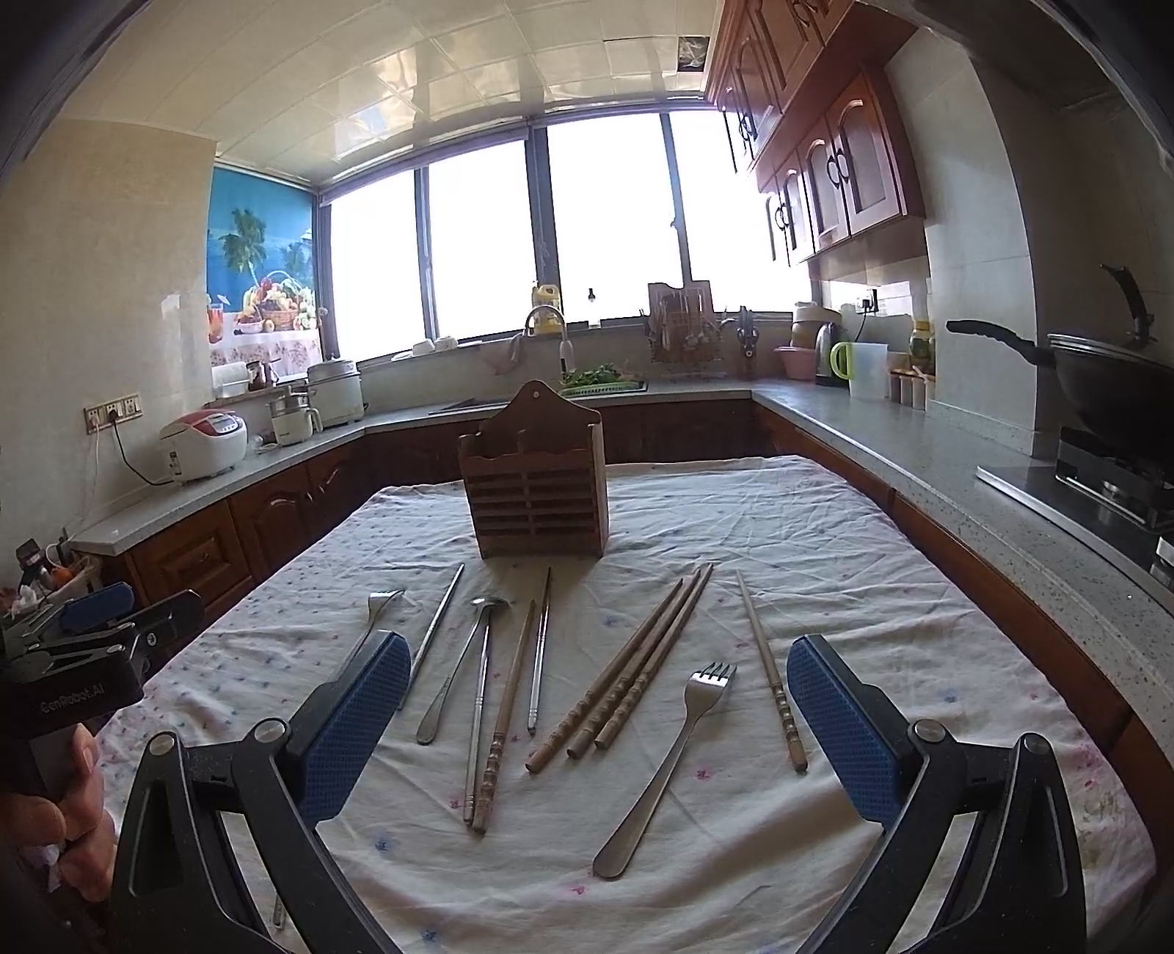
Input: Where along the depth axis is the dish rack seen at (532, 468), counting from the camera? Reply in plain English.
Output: The dish rack seen at (532, 468) sits about 45.8 cm away.
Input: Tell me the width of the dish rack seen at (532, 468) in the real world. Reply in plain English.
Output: It measures about 15.1 cm.
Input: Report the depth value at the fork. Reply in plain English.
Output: I'd say 25.9 cm.
